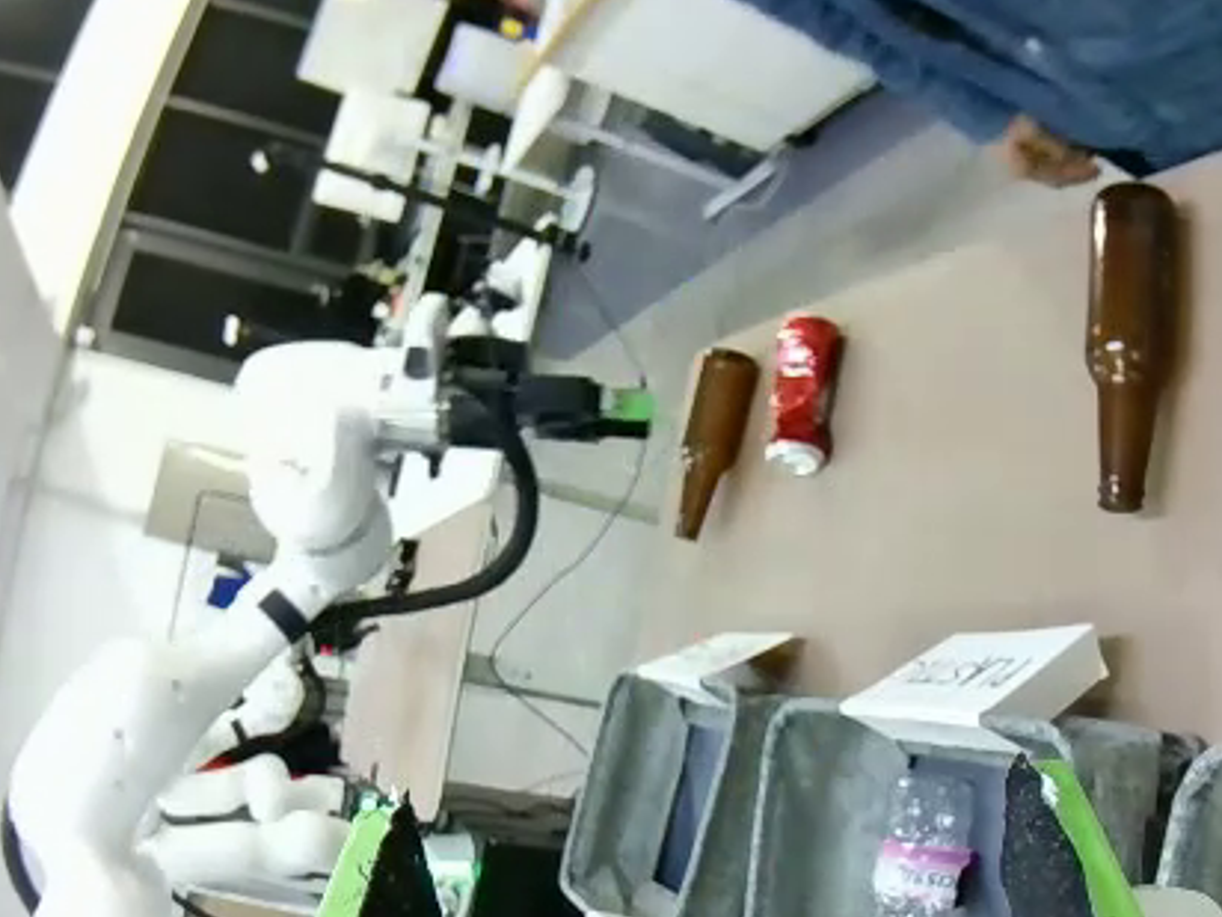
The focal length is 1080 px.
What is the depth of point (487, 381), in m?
0.808
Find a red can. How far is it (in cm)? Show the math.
Location: (799, 449)
Edge pixels: (796, 473), (812, 317)
Size in pixels = sqrt((812 - 796)^2 + (473 - 317)^2) = 157 px
Physical size ≈ 12.3 cm
Distance = focal length * physical size / size in pixels = 1080 * 12.3 / 157 = 84.6 cm
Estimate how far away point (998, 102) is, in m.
0.607
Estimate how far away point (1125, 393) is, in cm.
50.2
